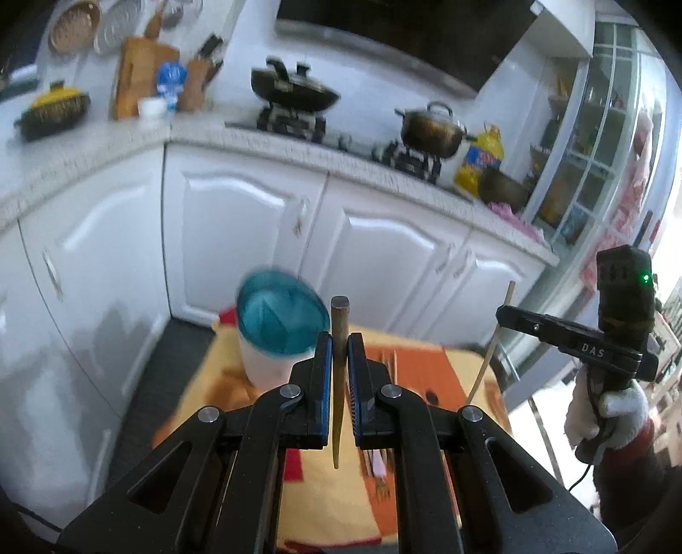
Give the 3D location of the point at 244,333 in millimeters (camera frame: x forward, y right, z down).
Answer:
(277, -103, 61)

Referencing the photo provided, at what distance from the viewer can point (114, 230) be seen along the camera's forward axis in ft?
1.366

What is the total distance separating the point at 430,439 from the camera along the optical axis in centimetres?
5.8

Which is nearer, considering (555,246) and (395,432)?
(395,432)

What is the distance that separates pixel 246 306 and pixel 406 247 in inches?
21.21

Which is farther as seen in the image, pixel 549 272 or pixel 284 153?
pixel 549 272

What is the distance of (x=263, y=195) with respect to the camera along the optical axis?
63.3 centimetres

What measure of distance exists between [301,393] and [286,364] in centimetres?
22.4

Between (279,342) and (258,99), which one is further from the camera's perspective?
(258,99)

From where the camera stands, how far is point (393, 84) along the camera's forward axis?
0.898 meters

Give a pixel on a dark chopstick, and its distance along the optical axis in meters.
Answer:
(340,337), 0.116 meters

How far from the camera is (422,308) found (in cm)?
88.9

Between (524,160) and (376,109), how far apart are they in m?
0.874

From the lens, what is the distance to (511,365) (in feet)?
3.005

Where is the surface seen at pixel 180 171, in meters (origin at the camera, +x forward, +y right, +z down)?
(0.570, -0.421, -0.288)

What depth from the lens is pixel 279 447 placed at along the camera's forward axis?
0.212 feet

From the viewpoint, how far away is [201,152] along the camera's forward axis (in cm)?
54.5

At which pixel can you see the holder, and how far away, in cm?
(279,333), 34.1 cm

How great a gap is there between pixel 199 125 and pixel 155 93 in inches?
13.92

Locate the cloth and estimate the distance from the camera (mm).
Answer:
[229,388], 332 mm
